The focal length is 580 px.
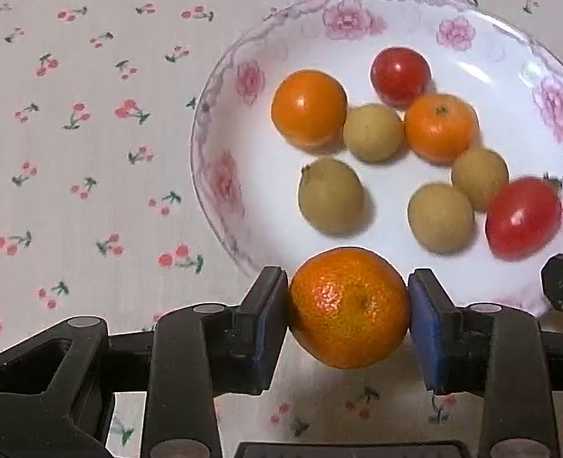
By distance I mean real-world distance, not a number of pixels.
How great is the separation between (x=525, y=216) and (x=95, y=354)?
18.3 centimetres

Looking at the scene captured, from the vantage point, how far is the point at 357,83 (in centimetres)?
28.3

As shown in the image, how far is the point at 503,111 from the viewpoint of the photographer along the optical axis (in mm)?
271

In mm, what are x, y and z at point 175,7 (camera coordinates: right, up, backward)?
(-66, 131, -326)

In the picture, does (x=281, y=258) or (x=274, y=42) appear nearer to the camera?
(x=281, y=258)

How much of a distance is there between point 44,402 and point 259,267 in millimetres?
143

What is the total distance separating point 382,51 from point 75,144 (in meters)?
0.160

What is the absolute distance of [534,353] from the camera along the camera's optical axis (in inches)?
3.41

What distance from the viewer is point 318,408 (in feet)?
0.723

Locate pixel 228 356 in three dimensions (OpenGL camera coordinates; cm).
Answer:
(-1.1, -2.5, -11.1)

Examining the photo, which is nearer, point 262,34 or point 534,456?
point 534,456

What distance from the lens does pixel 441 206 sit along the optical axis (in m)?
0.226

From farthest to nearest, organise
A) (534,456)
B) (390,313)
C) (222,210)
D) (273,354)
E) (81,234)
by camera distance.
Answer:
1. (81,234)
2. (222,210)
3. (390,313)
4. (273,354)
5. (534,456)

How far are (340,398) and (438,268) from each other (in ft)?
0.223

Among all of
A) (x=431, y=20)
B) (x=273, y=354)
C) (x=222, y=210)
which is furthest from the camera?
(x=431, y=20)

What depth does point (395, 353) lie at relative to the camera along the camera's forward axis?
23.0 cm

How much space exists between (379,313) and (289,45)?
0.175 m

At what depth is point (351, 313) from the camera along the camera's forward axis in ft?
0.469

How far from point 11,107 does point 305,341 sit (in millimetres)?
228

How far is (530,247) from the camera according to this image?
0.225 meters

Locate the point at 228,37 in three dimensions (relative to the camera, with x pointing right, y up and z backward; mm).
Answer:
(-32, 107, -313)

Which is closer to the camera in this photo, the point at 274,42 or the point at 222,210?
the point at 222,210

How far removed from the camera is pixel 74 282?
0.799 feet
